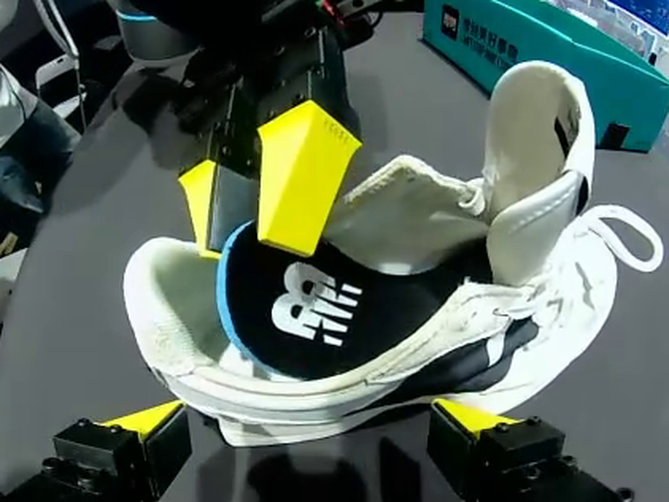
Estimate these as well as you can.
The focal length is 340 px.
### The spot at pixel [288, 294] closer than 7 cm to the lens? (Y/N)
N

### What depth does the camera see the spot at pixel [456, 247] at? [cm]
about 16.3 cm

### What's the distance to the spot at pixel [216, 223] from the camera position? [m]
about 0.112 m

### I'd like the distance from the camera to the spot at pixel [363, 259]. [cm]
about 16.2 cm

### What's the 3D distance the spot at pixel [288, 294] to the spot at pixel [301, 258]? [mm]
about 17 mm

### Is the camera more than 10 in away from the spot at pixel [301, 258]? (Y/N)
N

